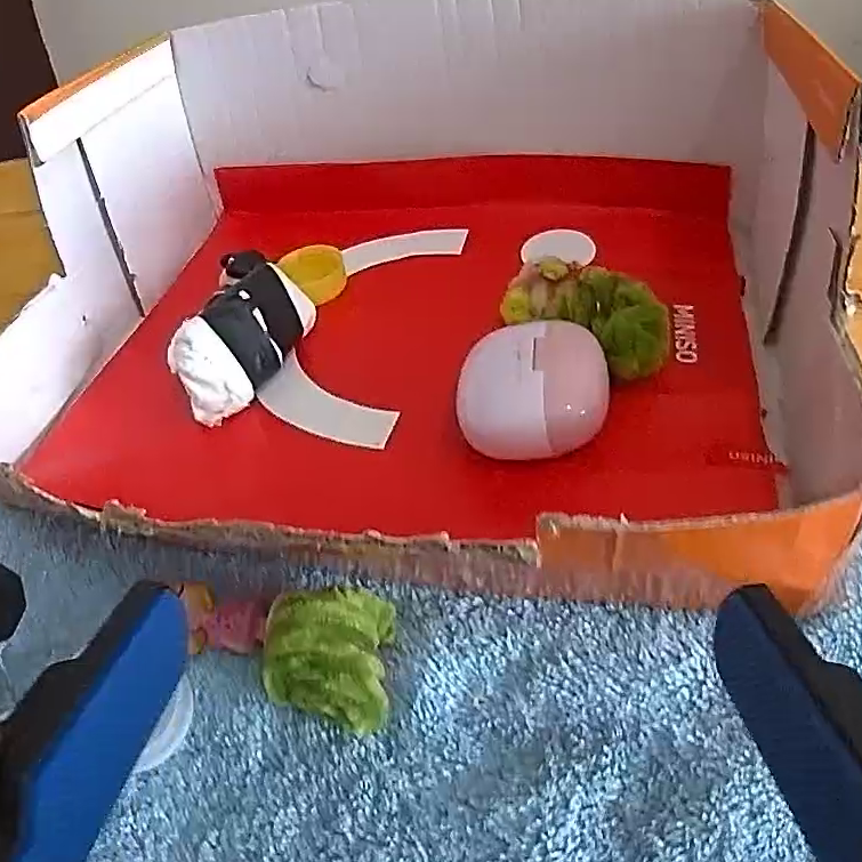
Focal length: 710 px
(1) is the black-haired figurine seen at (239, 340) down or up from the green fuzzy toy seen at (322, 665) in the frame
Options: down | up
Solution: up
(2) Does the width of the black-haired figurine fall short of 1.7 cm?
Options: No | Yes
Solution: No
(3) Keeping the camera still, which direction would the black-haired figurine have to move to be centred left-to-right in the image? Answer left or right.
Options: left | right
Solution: right
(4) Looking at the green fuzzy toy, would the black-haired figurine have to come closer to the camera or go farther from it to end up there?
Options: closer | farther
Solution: closer
